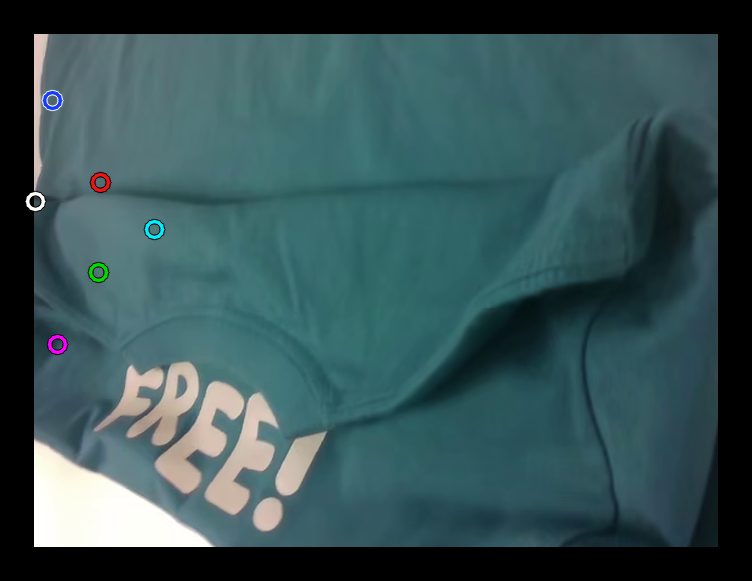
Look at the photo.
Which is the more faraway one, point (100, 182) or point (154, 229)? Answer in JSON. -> {"estimate": "point (100, 182)"}
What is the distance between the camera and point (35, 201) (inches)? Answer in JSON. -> {"estimate_in": 19.2}
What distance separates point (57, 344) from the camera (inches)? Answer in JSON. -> {"estimate_in": 18.1}
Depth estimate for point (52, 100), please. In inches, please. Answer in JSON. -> {"estimate_in": 20.7}
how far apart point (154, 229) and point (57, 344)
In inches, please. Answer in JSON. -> {"estimate_in": 5.3}
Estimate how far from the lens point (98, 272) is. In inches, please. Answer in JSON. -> {"estimate_in": 16.9}
